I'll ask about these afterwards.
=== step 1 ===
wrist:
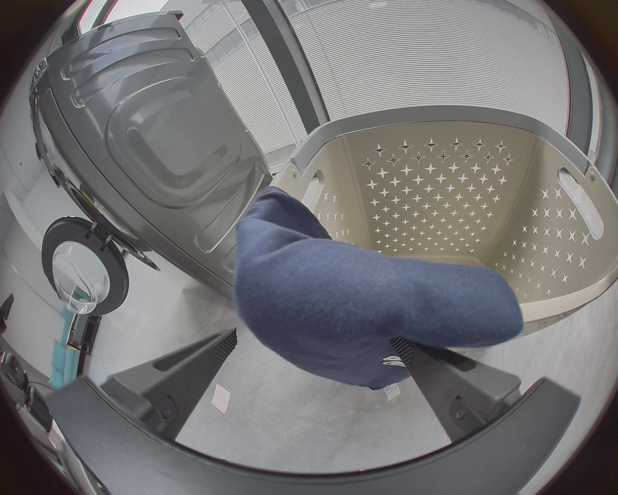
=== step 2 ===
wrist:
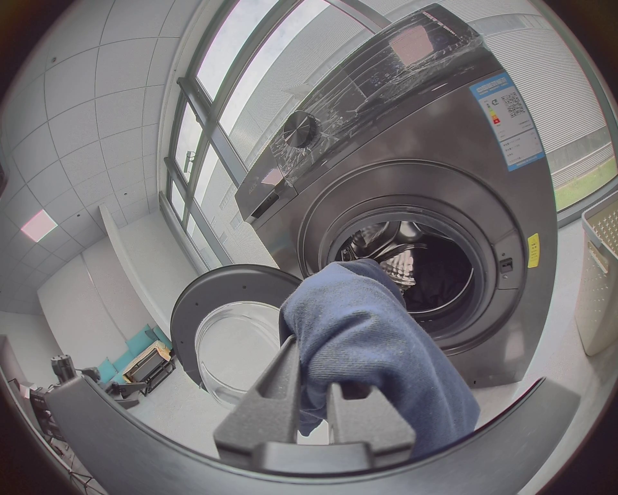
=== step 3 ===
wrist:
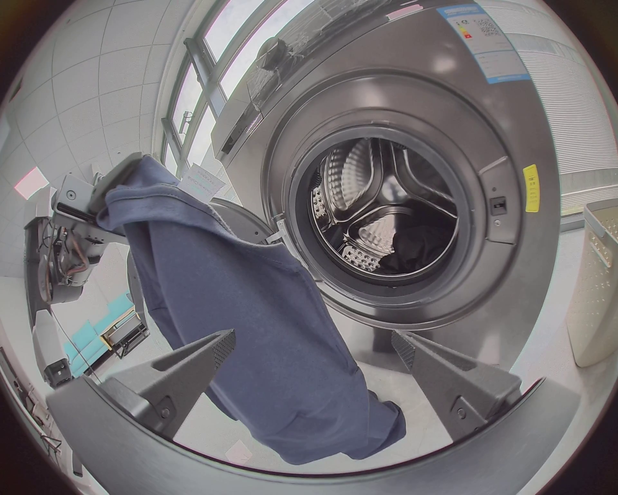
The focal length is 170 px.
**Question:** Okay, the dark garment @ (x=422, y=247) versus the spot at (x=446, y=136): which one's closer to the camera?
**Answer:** Between the dark garment @ (x=422, y=247) and the spot at (x=446, y=136), the lens is nearest to the spot at (x=446, y=136).

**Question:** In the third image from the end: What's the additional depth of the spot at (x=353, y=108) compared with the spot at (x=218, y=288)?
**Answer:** The range offset of the spot at (x=353, y=108) beyond the spot at (x=218, y=288) is 25.0 cm.

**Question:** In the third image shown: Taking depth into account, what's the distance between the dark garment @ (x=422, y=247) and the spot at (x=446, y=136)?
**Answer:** The real-world distance between the dark garment @ (x=422, y=247) and the spot at (x=446, y=136) is approximately 25.1 cm.

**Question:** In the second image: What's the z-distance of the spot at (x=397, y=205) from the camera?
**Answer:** Seen from the camera, the spot at (x=397, y=205) lies at a depth of 22.6 cm.

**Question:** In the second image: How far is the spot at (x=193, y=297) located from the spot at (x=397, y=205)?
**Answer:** The distance from the spot at (x=193, y=297) to the spot at (x=397, y=205) is 45.5 cm.

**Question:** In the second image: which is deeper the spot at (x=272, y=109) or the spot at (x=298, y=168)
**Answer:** Of the spot at (x=272, y=109) and the spot at (x=298, y=168), the more remote from the camera is the spot at (x=272, y=109).

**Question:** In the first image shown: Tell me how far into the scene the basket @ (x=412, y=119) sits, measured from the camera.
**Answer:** Seen from the camera, the basket @ (x=412, y=119) lies at a depth of 17.4 cm.

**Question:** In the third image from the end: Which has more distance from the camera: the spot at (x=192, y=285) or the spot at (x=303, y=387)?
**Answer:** Looking at the spot at (x=303, y=387) and the spot at (x=192, y=285), the one further back is the spot at (x=192, y=285).

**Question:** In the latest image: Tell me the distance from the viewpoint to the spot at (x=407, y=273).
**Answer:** The spot at (x=407, y=273) has a depth from the camera of 32.8 cm.

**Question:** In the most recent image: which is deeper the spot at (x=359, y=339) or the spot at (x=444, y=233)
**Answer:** Out of the spot at (x=359, y=339) and the spot at (x=444, y=233), the one further from the camera is the spot at (x=359, y=339).

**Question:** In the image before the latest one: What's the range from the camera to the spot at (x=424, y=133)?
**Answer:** The scene depth at the spot at (x=424, y=133) is 15.3 cm.

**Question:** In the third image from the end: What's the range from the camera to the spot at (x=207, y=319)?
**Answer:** The spot at (x=207, y=319) is at a depth of 53.3 cm.

